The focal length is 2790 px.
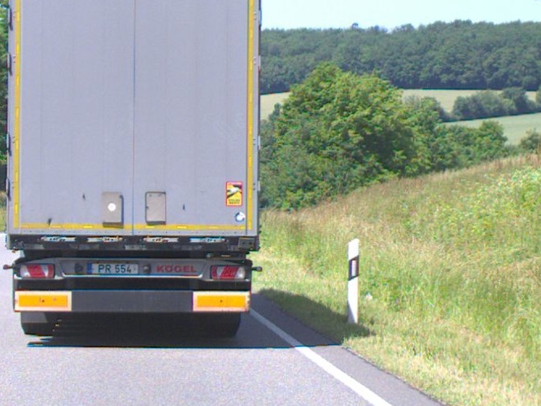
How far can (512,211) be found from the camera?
5269cm

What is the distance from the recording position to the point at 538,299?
101 ft

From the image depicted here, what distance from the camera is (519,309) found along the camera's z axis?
103ft

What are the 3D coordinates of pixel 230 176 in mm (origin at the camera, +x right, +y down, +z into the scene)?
(-388, -248, 27036)

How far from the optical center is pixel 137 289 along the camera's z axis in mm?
28273

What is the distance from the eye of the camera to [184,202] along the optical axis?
27.0m

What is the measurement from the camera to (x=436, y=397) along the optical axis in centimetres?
2152

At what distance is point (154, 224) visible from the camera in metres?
27.1

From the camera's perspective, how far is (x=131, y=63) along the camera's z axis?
2699 centimetres

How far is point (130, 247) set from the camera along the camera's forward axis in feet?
88.7

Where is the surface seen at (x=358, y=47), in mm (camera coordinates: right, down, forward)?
(846, -1492, 27089)

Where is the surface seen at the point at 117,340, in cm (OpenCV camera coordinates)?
(-163, 146, 2957)
